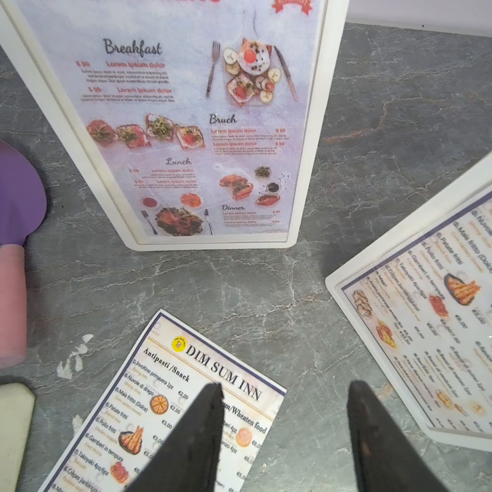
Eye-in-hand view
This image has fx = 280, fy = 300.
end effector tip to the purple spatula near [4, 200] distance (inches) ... 13.1
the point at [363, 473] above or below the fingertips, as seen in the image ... below
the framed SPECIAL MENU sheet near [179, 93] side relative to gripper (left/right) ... left
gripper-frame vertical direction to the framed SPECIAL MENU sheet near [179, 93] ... up
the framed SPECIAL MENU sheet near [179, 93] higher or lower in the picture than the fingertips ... higher
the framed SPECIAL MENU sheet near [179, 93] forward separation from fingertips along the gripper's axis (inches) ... 4.6
